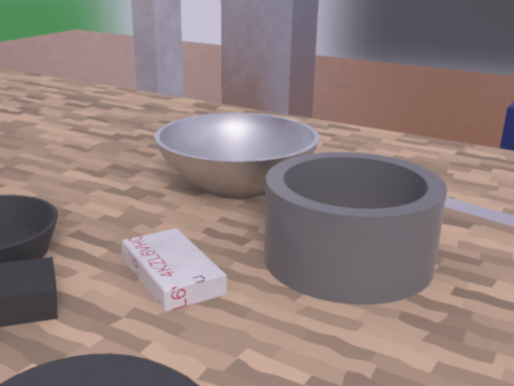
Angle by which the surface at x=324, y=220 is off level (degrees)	90
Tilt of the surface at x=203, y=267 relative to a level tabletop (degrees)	0
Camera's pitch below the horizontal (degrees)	22
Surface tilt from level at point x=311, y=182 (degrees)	90
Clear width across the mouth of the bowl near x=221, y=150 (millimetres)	109
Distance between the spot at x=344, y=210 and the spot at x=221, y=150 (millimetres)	202
